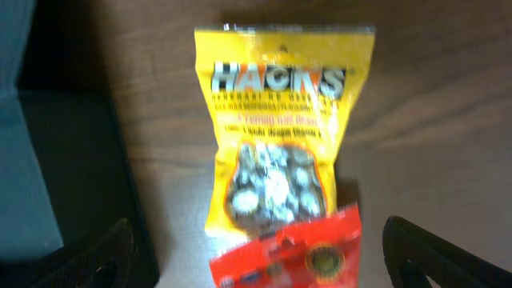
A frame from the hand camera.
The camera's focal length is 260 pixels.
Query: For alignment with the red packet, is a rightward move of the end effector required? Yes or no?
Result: yes
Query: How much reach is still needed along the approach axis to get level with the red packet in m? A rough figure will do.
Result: The red packet: 0.06 m.
